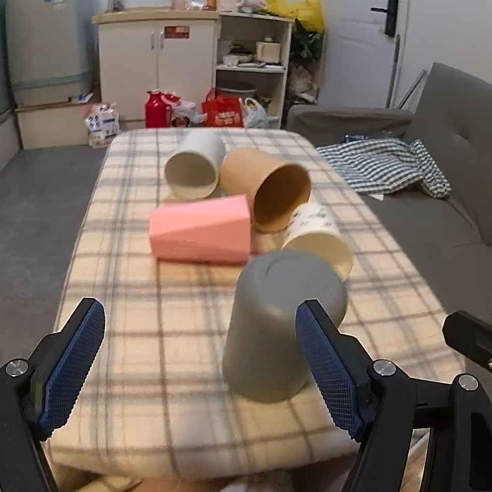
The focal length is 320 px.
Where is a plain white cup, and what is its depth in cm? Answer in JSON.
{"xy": [194, 166], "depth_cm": 40.9}
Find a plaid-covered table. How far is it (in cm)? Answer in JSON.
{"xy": [159, 374], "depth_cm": 22.2}
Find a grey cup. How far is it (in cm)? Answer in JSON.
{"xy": [279, 327], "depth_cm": 15.7}
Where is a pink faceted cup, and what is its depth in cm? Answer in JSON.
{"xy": [201, 229], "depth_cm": 29.6}
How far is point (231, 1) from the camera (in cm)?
164.1
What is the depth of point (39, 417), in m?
0.057
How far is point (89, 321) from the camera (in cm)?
9.5
